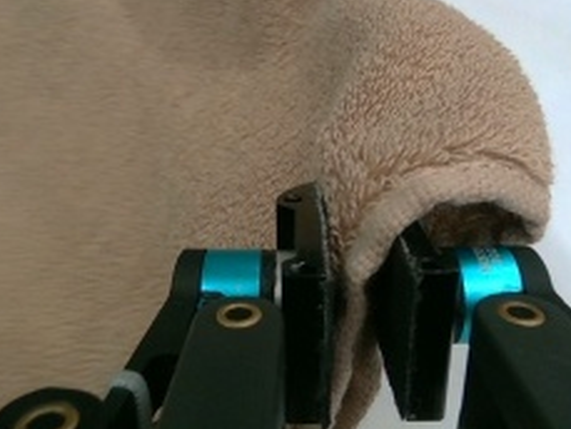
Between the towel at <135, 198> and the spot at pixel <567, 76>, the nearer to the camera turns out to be the towel at <135, 198>.
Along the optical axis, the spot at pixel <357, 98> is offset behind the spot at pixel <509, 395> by 4.7cm.
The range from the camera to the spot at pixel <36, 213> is 23.4cm.
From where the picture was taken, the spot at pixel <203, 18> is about 20.5cm away.
